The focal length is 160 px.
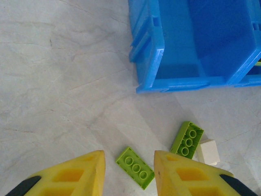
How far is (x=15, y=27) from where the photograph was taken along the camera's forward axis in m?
0.244

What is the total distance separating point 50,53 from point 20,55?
4.3 centimetres

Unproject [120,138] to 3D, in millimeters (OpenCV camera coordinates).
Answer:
(-12, 65, 258)

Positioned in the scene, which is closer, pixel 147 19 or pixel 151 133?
pixel 147 19

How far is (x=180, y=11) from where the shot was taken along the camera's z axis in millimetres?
323

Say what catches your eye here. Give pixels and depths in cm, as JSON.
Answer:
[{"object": "table", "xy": [61, 81], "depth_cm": 24.9}]

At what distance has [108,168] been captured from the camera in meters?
0.247

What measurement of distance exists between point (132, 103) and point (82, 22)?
6.33 inches

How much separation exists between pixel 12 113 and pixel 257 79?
395mm

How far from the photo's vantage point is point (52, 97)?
24.2 cm

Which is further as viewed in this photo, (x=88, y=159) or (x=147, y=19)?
(x=147, y=19)

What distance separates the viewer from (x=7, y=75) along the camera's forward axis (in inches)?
9.12

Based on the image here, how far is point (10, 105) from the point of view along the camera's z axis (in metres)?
0.227

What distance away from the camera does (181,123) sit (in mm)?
288

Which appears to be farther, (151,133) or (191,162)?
(151,133)

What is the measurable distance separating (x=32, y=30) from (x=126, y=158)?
24.7cm

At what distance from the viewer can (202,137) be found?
0.294 m

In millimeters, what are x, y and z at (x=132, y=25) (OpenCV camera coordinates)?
(7, -129, 280)
